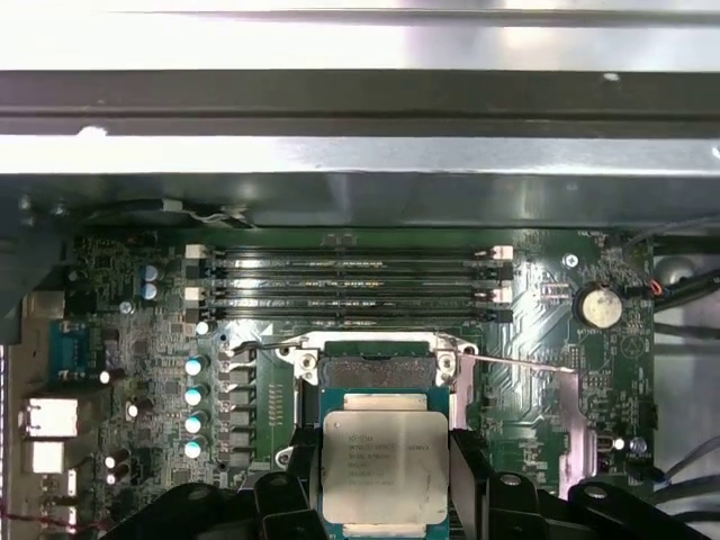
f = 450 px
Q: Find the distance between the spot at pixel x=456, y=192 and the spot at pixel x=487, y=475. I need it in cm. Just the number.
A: 8.9
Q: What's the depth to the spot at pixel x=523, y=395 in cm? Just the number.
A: 22.9
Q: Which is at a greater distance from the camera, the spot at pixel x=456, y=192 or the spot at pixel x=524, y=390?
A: spot at pixel x=524, y=390
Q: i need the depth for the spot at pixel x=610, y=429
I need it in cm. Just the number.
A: 22.9
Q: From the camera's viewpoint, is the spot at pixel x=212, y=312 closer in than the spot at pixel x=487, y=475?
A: No
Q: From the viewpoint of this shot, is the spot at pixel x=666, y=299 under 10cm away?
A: No
